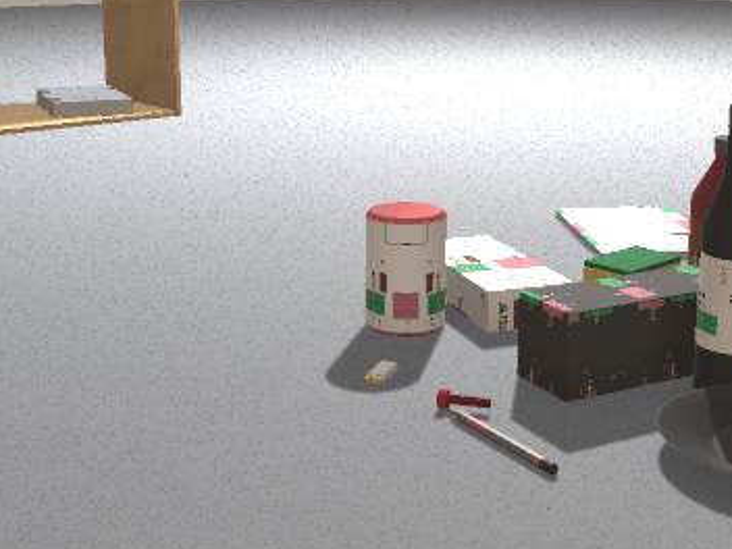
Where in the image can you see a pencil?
(506,441)

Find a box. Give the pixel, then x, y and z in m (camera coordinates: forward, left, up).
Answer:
(491,281), at (1.170, -0.118, -0.007)

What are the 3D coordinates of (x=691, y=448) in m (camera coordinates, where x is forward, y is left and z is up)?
(0.868, -0.225, -0.120)

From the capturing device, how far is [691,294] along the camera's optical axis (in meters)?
1.019

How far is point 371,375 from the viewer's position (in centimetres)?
103.0

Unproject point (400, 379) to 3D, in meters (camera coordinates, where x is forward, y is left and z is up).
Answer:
(1.037, -0.029, -0.086)

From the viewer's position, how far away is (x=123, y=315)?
1207mm

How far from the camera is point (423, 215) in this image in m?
1.123

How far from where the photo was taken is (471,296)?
3.867 feet

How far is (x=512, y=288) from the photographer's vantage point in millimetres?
1150

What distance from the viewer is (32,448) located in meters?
0.910

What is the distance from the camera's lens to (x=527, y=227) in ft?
5.059
